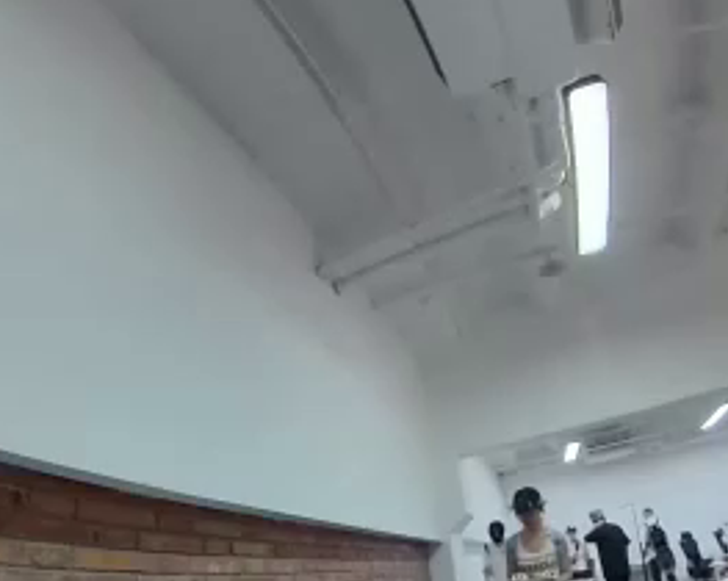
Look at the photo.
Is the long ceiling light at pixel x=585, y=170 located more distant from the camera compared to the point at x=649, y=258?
No.

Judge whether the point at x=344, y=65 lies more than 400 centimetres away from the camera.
No.

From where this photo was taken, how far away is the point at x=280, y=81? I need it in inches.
About 77.5 inches.

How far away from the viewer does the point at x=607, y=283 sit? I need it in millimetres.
About 3630 millimetres.

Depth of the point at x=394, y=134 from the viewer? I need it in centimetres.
About 243.5 centimetres.

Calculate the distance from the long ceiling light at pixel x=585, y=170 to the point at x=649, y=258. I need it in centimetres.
About 191.2 centimetres.

